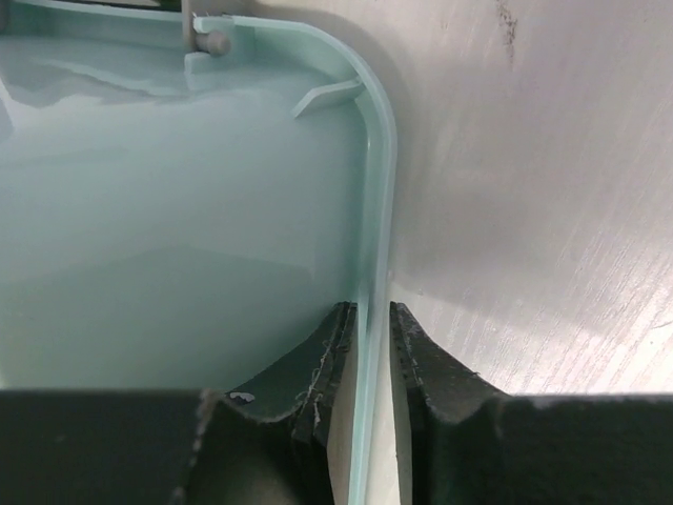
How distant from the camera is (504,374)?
15.0cm

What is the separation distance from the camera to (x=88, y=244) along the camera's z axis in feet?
0.383

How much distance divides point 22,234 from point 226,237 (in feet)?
0.152

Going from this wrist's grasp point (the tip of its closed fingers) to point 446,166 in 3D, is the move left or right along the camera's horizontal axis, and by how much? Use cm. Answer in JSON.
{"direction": "right", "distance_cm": 2.1}

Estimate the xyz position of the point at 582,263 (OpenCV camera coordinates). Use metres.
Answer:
(0.069, 0.003, 0.122)

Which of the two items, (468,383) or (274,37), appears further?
(274,37)

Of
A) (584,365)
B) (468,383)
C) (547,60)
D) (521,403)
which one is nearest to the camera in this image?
(521,403)

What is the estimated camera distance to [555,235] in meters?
0.123

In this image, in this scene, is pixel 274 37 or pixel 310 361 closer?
pixel 310 361

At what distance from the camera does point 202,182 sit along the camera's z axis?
0.127m

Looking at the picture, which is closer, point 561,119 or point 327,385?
point 327,385

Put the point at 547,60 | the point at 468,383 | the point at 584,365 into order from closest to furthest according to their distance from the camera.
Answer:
1. the point at 468,383
2. the point at 547,60
3. the point at 584,365

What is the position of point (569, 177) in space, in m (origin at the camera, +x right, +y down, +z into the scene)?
(0.062, -0.020, 0.116)

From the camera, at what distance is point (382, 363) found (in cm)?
17.5

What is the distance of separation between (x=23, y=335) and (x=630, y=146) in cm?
15.3

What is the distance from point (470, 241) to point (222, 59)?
95 mm

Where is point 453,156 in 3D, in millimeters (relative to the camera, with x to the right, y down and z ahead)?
(35, -28, 132)

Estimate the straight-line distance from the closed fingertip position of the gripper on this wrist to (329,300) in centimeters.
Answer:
1.5

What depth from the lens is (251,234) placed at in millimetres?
134

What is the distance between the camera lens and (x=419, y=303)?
159 millimetres

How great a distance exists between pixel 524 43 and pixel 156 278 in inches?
4.40

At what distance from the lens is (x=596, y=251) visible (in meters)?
0.119

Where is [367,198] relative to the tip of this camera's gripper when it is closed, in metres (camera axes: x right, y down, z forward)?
(-0.002, -0.038, 0.001)

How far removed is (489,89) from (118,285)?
109mm

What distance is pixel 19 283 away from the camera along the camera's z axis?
11.2 centimetres

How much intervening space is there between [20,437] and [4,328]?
0.096 metres
